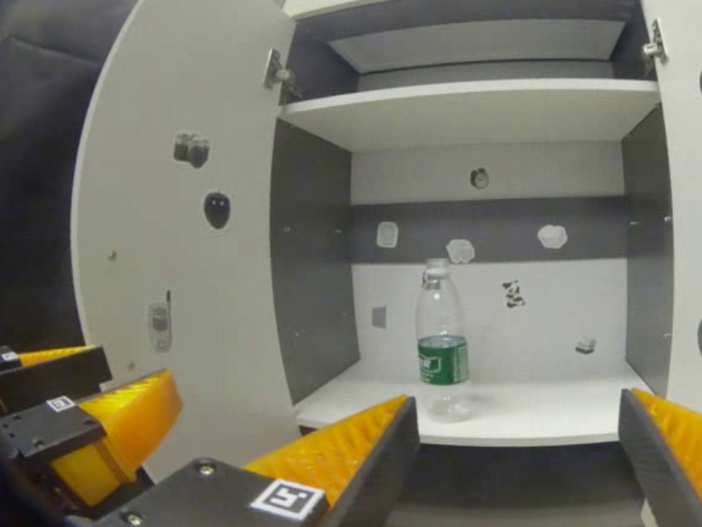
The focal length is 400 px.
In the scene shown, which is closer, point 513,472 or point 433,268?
point 433,268

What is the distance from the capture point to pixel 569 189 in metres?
0.555

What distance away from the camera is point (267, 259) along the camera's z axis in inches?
18.00

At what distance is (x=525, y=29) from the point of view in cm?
45.0

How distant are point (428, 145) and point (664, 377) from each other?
21.86 inches

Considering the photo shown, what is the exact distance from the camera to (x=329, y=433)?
123mm

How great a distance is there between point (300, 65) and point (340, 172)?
0.231 metres

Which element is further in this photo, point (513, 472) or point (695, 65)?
point (513, 472)

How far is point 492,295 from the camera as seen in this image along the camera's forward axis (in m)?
0.610

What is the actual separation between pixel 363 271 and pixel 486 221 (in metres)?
0.239

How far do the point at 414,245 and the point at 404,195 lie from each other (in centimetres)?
10.1

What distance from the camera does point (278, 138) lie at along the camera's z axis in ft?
1.574

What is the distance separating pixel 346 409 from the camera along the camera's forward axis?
502 mm

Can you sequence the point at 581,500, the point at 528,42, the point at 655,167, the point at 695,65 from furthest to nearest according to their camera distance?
the point at 528,42 → the point at 581,500 → the point at 655,167 → the point at 695,65

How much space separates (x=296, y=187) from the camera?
21.12 inches

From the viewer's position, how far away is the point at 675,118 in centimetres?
25.8

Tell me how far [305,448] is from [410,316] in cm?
56.9

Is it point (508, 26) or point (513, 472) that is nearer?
point (508, 26)

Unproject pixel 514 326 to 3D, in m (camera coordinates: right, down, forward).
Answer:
(0.265, 0.122, 0.597)

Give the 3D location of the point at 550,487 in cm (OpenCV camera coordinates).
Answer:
(27.5, 43.2, 48.5)

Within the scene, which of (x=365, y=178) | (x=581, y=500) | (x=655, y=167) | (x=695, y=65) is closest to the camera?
(x=695, y=65)

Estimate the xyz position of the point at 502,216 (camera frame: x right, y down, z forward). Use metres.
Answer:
(0.248, -0.088, 0.601)

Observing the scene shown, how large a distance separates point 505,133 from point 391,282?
0.342 m
